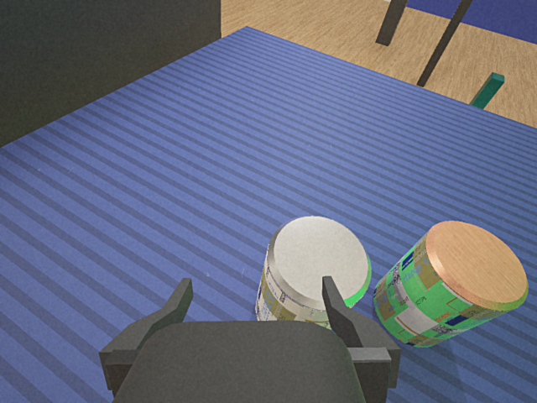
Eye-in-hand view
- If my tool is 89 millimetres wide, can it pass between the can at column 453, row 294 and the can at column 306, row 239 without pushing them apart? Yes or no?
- no
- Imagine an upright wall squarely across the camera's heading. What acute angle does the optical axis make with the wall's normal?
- 50°
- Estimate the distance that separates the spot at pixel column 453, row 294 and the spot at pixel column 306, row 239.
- 108 millimetres
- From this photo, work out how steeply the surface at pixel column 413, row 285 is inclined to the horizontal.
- 90°
